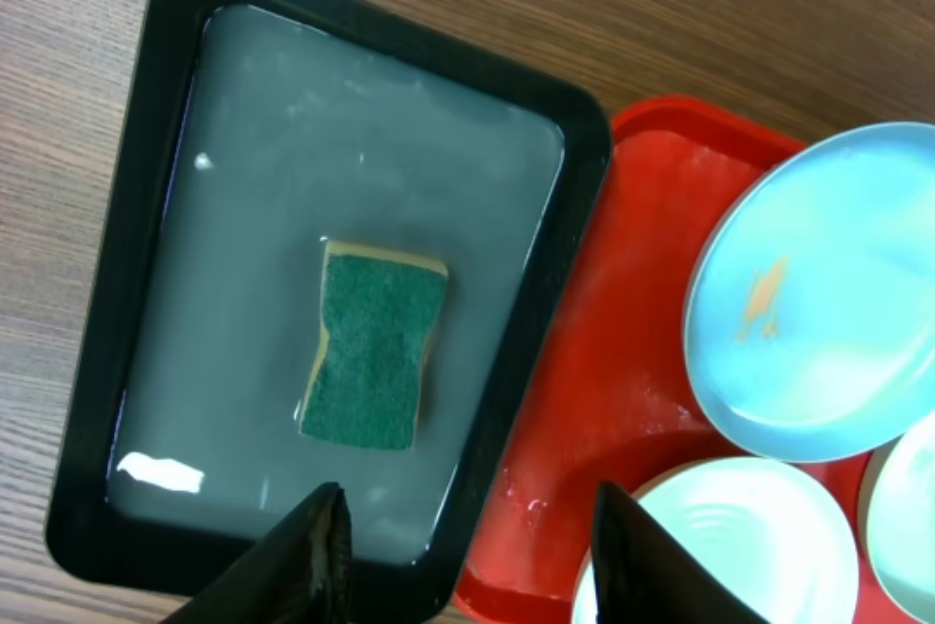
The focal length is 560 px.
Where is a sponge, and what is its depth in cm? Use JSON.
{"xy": [385, 286], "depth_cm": 24.7}
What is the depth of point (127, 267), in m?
0.24
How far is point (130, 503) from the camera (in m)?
0.28
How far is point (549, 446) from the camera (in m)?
0.31
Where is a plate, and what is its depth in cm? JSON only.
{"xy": [861, 259], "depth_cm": 30.5}
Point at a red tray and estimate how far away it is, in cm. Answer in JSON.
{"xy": [612, 425], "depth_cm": 31.4}
